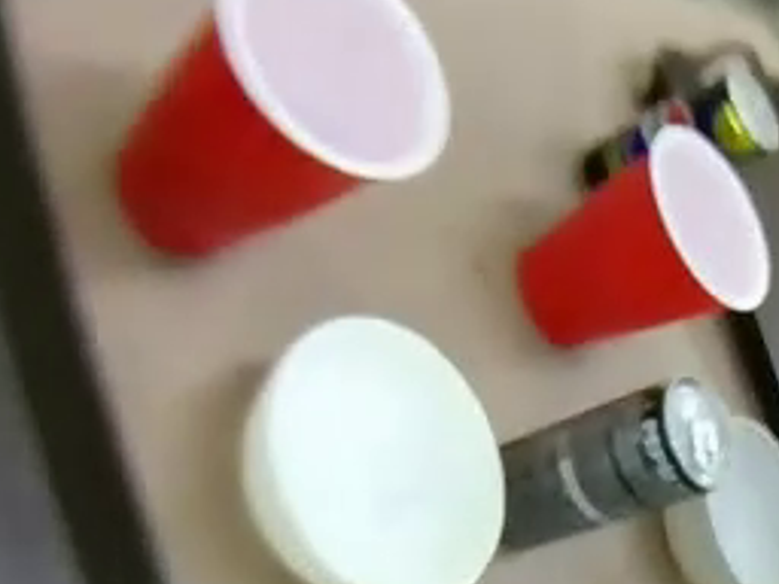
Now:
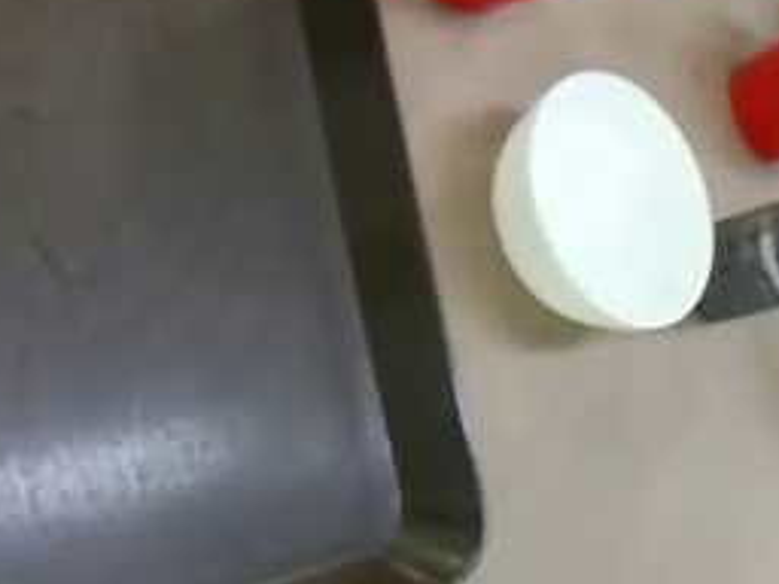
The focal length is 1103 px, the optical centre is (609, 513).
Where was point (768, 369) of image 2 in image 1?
[593, 581]
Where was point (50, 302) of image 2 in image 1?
out of view
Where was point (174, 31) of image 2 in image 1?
out of view
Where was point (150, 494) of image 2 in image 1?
out of view
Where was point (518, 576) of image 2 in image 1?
out of view
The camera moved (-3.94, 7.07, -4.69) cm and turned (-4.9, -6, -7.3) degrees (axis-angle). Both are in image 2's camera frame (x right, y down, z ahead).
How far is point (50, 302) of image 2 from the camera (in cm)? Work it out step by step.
In image 1: out of view, so can't triangulate
Estimated depth: about 31.4 cm
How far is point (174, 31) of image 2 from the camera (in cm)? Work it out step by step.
In image 1: out of view, so can't triangulate
Estimated depth: about 34.9 cm
